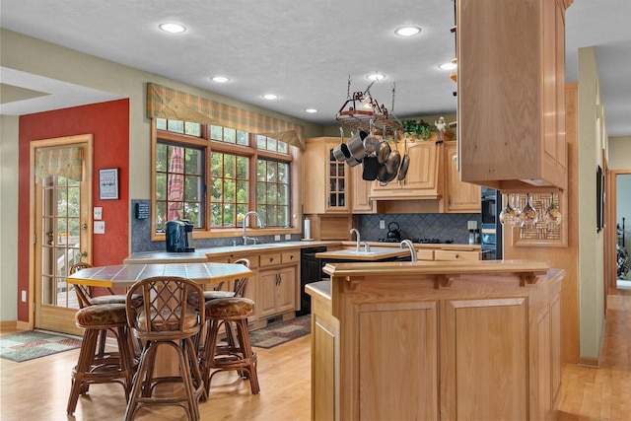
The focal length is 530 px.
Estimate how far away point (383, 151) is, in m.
4.555
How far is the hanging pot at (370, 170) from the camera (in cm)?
471.9
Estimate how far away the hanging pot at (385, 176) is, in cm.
476.2
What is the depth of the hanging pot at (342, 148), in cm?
466.0
